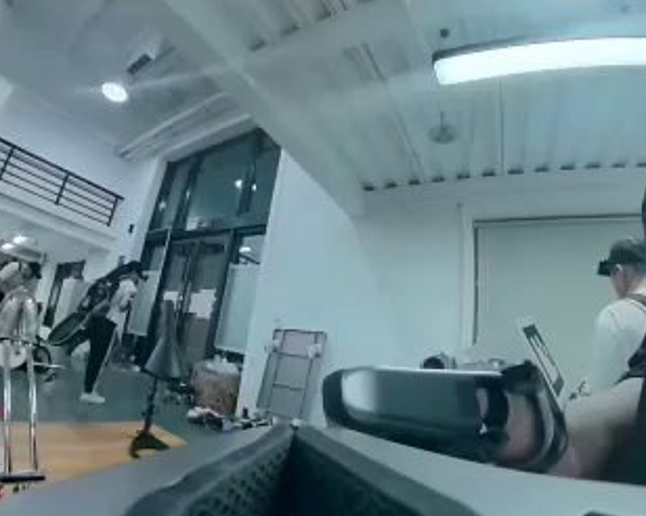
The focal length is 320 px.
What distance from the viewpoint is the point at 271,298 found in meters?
3.628

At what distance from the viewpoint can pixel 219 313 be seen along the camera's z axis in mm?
4393

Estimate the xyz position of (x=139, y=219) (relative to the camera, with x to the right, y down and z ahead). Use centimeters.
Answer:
(-357.8, -80.1, 560.0)

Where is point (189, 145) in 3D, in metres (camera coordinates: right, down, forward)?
(-2.569, -2.236, 5.721)

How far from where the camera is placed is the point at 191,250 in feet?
16.541

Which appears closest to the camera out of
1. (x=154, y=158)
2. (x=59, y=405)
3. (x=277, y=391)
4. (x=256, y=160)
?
(x=59, y=405)

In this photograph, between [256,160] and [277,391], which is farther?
[256,160]

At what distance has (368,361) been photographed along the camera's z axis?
9.562 feet

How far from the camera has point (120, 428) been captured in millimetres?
932

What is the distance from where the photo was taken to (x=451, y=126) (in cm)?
183.4

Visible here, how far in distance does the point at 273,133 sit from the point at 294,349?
2.137m

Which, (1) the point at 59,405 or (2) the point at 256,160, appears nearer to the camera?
(1) the point at 59,405

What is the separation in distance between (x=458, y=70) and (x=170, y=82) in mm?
4956

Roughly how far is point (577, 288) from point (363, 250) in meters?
2.042

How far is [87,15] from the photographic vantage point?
330.9cm

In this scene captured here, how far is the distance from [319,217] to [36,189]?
5169 millimetres

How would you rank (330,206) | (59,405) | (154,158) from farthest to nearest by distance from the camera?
(154,158) → (330,206) → (59,405)

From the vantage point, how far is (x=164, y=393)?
3.377 meters

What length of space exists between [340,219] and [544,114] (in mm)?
2183

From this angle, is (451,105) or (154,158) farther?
(154,158)

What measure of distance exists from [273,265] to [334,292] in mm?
894

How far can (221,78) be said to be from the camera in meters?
1.737

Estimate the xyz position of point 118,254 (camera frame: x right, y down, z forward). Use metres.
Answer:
(-4.022, -0.100, 5.514)
